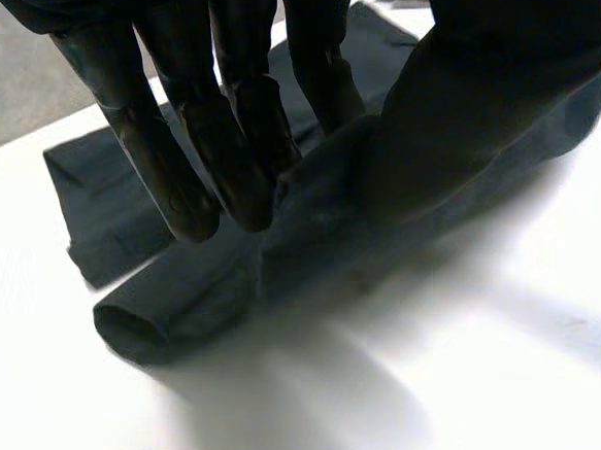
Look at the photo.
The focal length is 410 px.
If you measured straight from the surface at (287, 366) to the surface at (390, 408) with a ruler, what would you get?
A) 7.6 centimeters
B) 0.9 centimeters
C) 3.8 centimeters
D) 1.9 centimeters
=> A
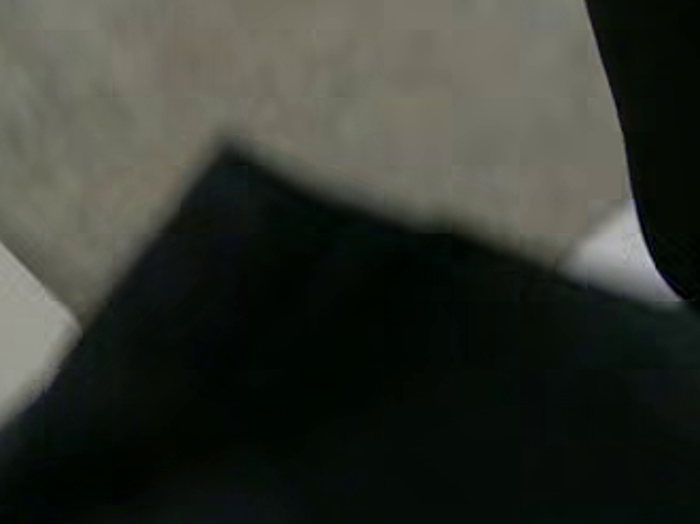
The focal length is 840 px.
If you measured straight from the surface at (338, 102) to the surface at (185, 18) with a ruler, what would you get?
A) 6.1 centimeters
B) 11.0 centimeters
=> B
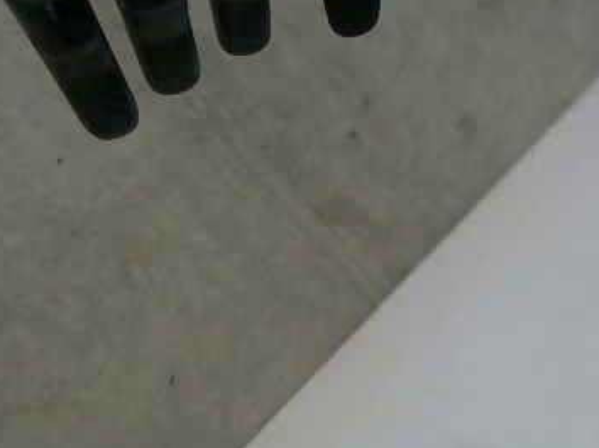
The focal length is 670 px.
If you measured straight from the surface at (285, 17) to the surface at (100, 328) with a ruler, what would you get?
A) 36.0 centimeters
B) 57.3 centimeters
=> A
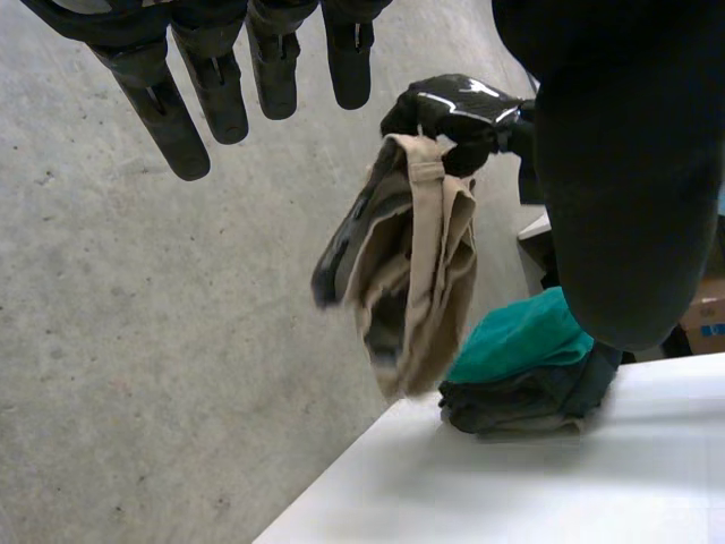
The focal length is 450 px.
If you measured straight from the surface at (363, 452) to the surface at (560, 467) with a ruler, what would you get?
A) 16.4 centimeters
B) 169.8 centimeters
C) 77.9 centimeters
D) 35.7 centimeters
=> D
